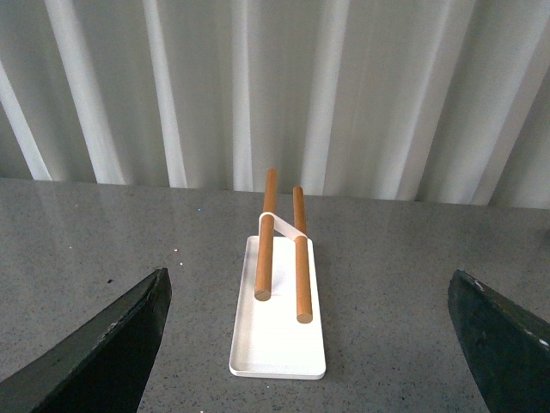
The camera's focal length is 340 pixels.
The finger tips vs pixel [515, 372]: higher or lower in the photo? The finger tips are higher in the photo.
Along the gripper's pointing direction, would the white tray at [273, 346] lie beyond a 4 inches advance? Yes.
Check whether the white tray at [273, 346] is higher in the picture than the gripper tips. No.
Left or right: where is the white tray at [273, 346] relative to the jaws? My answer: left.
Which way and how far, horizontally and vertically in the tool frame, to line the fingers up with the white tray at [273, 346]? Shift 0.4 inches left and 10.3 inches down.
